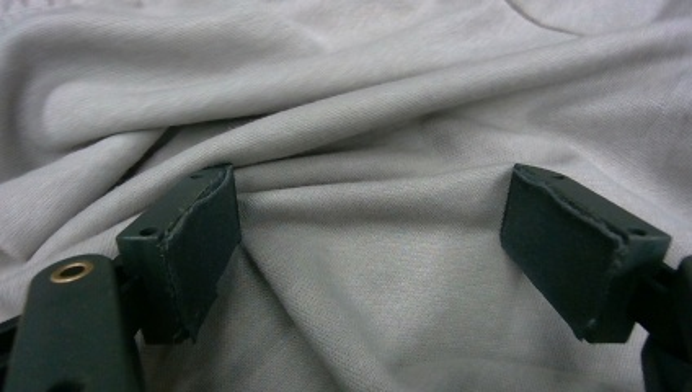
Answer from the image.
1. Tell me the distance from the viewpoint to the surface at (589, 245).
About 7.5 cm from the camera.
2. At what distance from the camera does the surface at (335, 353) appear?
Roughly 9.8 cm.
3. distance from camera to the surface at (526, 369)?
10.2 cm.
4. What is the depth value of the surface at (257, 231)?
It's 11.5 cm away.
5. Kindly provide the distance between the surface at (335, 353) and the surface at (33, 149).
I get 12.5 cm.
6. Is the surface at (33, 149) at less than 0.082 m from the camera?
no
